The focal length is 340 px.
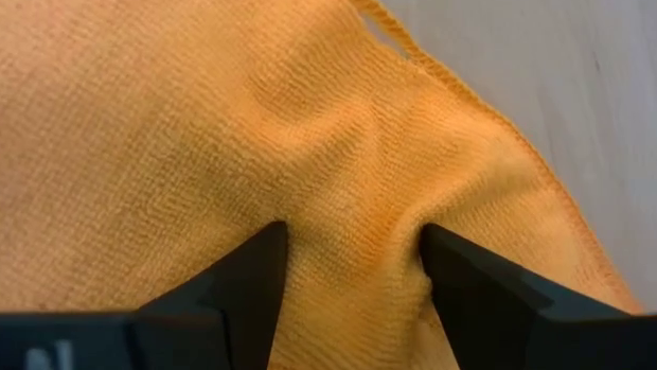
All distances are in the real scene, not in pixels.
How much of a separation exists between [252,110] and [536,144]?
97 millimetres

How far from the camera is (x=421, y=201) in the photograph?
105 mm

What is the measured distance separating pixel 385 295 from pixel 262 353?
0.037m

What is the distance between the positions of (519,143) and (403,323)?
69mm

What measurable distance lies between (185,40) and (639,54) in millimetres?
158

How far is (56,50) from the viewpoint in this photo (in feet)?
0.309

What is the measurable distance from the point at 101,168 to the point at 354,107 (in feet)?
0.246

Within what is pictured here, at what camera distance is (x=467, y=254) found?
3.31 inches

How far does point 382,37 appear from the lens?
0.364 ft

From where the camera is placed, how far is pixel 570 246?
111 millimetres

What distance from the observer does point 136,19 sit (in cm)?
9.9

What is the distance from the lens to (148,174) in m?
0.096

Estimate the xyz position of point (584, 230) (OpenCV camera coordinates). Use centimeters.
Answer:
(8.6, 1.5, 11.5)

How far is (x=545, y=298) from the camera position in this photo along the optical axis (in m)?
0.064

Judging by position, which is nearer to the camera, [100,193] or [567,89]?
[100,193]

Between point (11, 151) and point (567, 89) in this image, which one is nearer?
point (11, 151)

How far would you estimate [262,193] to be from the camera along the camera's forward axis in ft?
0.323

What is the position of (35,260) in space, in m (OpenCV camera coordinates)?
(-0.080, 0.020, 0.092)

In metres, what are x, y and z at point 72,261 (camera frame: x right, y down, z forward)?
(-0.070, 0.021, 0.093)

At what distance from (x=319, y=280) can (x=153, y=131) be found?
0.064 meters

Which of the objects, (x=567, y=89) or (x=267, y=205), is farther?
(x=567, y=89)
